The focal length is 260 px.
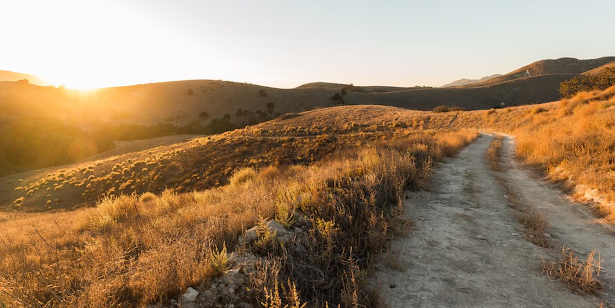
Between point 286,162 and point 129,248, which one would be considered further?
point 286,162

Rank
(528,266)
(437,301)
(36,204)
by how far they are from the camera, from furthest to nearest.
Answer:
(36,204) > (528,266) > (437,301)

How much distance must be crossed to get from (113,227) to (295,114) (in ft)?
167

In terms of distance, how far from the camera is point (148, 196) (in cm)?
1783

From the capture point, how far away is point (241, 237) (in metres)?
4.13

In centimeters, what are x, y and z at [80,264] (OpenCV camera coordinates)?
(-325, 158, 370)

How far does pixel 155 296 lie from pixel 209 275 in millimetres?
558

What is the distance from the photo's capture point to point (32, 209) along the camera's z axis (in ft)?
83.0

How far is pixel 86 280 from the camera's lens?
3.10 meters

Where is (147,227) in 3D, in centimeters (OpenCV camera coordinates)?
(-303, 139, 489)

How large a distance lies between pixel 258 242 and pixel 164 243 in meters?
1.29

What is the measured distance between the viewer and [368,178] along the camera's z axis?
6.58m

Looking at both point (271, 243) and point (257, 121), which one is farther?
point (257, 121)

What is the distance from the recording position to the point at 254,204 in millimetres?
5324

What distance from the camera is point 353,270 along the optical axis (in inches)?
139

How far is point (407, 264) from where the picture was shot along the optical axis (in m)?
4.24

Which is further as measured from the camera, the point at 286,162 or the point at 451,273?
the point at 286,162

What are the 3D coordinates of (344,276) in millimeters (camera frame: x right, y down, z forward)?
(539, 1770, 3727)

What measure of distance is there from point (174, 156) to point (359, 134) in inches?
941

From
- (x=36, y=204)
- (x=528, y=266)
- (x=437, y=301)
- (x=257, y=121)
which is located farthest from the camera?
(x=257, y=121)

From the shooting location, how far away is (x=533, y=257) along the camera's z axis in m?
4.27

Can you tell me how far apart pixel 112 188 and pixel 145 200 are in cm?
1372

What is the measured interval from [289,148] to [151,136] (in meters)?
46.8
